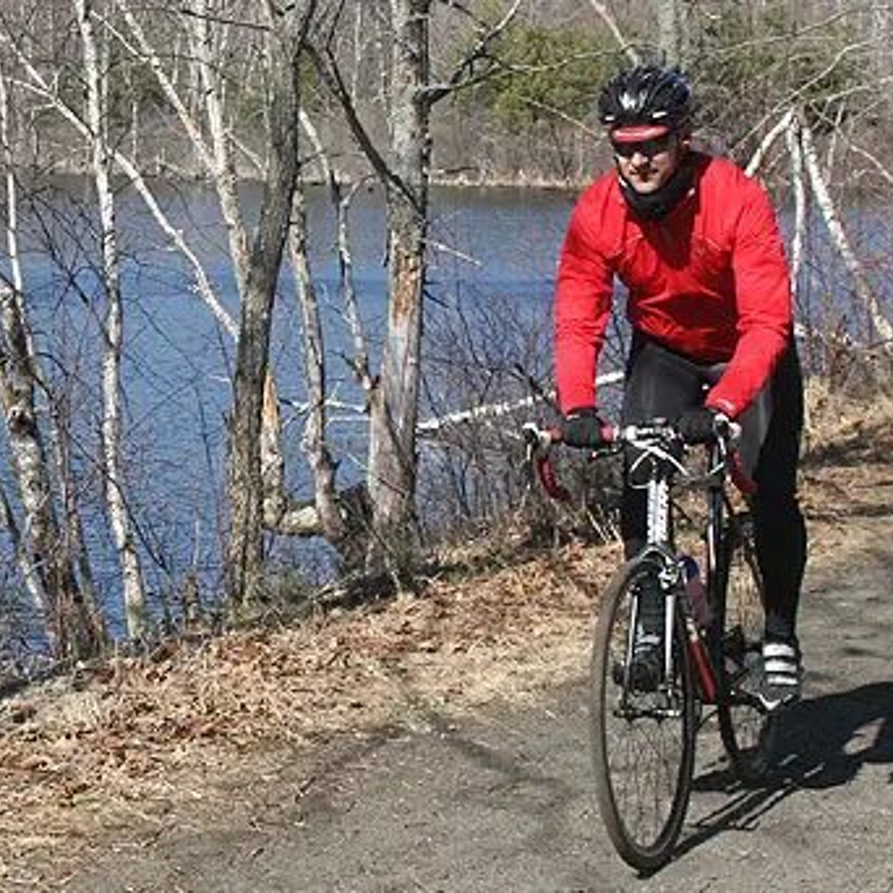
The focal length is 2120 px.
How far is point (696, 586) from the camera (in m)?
5.801
